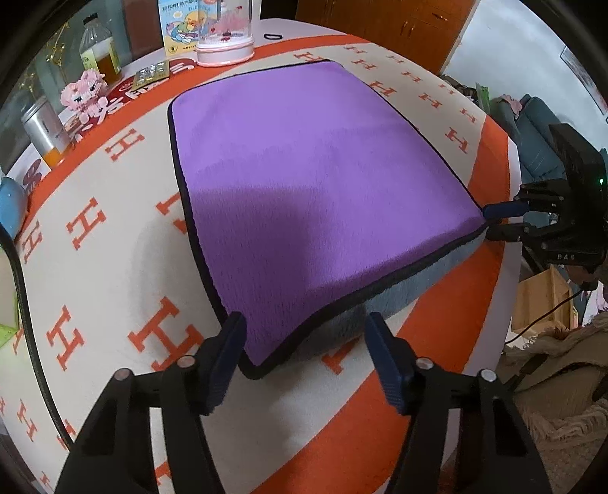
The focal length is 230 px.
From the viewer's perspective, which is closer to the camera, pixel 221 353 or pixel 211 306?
pixel 221 353

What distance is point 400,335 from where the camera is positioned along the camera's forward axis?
157mm

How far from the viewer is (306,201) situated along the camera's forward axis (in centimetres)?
18.2

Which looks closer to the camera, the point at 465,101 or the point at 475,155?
the point at 475,155

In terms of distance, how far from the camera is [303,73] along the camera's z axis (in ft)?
0.884

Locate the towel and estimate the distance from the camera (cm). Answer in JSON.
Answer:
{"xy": [315, 182], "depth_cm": 19.0}

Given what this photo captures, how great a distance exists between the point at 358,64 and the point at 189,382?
523mm

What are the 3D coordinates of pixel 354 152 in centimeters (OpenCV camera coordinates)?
(5.2, -10.4, 21.2)

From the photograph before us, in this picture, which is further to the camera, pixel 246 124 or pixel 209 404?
pixel 246 124

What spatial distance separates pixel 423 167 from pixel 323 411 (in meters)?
0.256

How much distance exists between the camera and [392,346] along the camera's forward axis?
8.6 cm

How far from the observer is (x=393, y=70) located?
1.168 feet

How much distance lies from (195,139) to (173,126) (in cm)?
4.7

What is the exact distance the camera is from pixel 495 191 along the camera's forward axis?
9.77 inches

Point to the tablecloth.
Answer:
(95, 266)

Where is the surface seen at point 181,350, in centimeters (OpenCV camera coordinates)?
(-8.1, 6.2, 13.3)

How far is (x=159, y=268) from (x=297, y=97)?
0.800 feet

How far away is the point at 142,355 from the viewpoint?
0.413 ft

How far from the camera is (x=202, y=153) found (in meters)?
0.188
